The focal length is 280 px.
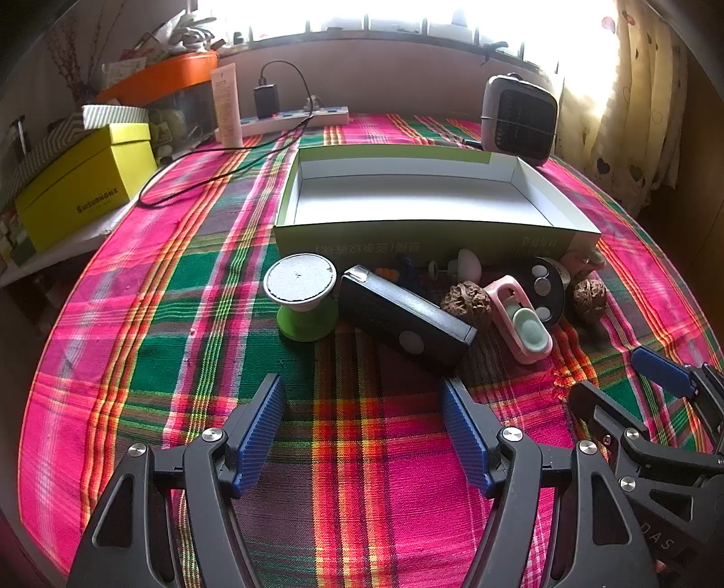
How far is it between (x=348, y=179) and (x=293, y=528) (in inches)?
10.74

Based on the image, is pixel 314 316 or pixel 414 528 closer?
pixel 414 528

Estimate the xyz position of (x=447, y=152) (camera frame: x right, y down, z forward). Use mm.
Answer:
(88, -159, 245)

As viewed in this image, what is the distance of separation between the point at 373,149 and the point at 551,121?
0.29 meters

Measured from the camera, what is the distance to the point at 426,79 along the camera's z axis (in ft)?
1.62

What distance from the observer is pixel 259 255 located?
0.18 m

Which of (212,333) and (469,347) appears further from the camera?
(212,333)

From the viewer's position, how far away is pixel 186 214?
0.23 meters

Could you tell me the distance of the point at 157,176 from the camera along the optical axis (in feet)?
1.06

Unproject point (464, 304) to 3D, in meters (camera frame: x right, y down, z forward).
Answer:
(0.049, -0.001, 0.126)

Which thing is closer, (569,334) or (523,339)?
(523,339)

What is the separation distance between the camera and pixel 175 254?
18.8cm

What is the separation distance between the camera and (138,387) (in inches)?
4.53

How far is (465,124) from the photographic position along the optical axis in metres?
0.50

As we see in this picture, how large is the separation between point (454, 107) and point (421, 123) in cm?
19.9

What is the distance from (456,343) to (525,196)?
0.793 feet

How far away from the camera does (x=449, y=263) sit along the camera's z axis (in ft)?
0.55
